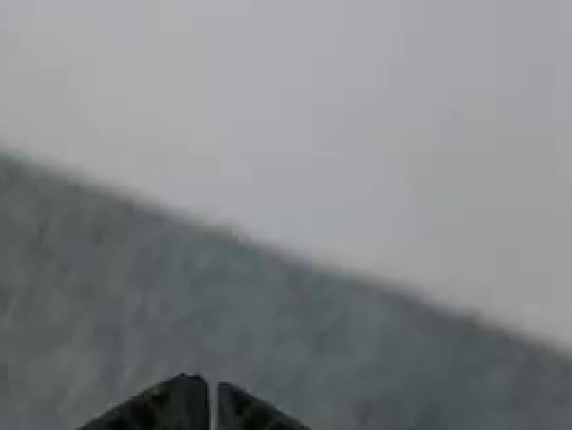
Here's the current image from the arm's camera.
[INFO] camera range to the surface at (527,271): 46 centimeters
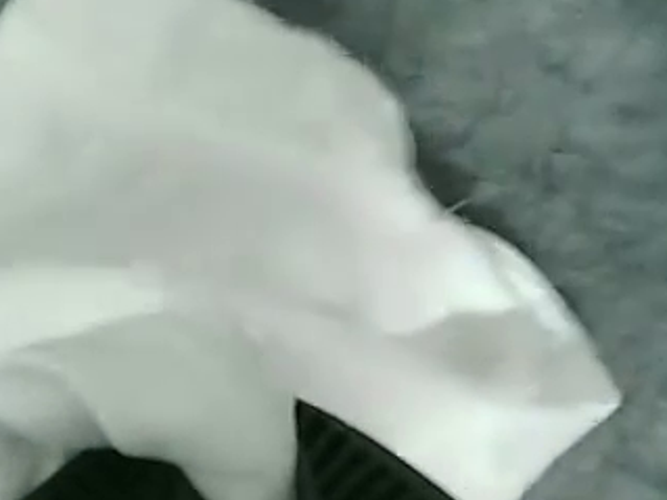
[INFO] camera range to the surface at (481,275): 16 centimeters
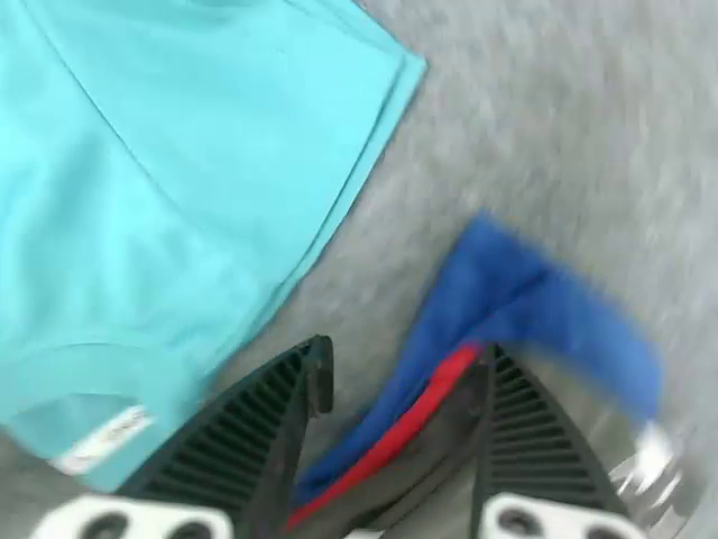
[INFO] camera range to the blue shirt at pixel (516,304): 23 centimeters
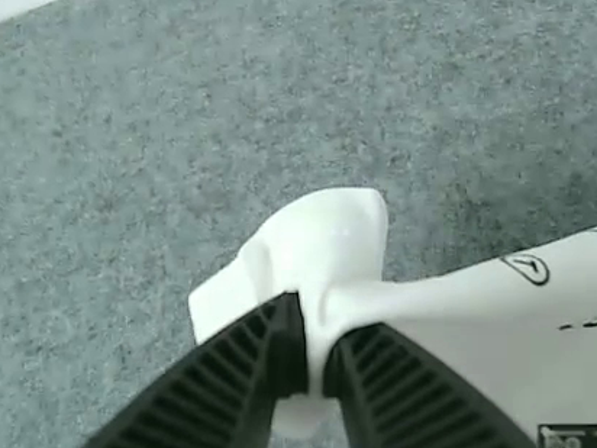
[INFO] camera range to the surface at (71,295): 39 centimeters
